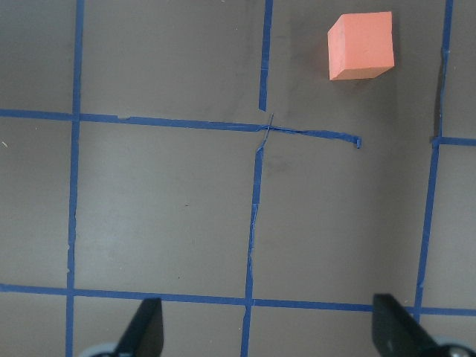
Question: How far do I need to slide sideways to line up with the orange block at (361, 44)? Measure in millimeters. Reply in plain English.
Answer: The off-center distance of the orange block at (361, 44) from the gripper centerline is 125 millimeters to the right.

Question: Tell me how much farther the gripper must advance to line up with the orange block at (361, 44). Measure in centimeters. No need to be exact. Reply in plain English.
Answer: In the gripper's forward direction, the gap from the tips to the orange block at (361, 44) measures 26 centimeters.

